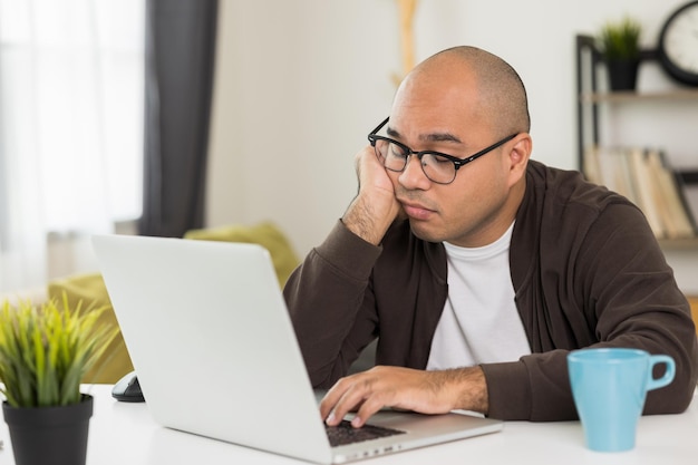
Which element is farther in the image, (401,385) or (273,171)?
(273,171)

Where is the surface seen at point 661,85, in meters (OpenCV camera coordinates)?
(1.14, -0.53, 3.92)

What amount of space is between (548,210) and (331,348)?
422 millimetres

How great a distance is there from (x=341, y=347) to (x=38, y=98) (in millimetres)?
1665

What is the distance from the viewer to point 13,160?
300cm

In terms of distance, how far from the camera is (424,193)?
5.60 ft

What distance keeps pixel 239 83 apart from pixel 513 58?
1114 mm

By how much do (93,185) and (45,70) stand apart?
383 millimetres

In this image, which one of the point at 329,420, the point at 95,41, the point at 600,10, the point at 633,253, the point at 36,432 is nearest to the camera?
the point at 36,432

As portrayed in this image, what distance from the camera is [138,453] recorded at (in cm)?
130

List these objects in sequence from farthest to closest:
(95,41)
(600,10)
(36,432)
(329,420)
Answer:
(600,10) → (95,41) → (329,420) → (36,432)

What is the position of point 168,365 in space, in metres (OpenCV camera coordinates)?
(-0.22, 0.16, 1.33)

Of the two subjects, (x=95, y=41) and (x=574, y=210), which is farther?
(x=95, y=41)

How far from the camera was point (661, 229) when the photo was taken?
370cm

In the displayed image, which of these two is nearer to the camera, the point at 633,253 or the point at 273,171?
the point at 633,253

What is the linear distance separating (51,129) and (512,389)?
2.14 metres

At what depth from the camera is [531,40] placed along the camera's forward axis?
405 centimetres

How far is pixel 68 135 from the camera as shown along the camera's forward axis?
3225 millimetres

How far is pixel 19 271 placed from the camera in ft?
9.93

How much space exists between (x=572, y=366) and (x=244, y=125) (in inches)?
132

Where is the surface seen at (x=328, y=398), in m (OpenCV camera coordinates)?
(-0.03, 0.21, 1.35)

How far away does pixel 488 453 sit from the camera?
1237mm

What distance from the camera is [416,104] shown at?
1.72 metres
